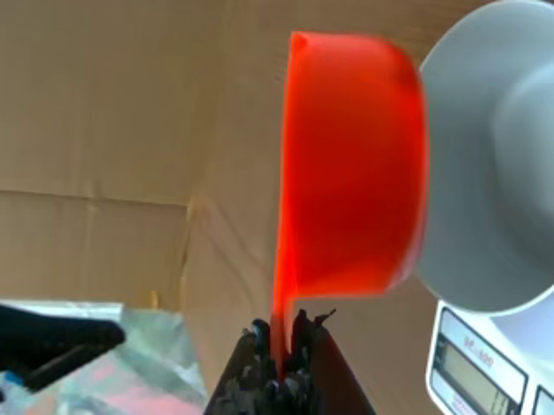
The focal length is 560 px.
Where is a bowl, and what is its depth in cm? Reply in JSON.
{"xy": [553, 130], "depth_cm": 23.7}
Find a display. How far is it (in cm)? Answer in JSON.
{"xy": [487, 396], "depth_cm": 28.8}
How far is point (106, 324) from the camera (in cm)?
27.6
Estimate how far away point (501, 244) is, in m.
0.249
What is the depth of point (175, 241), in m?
1.046
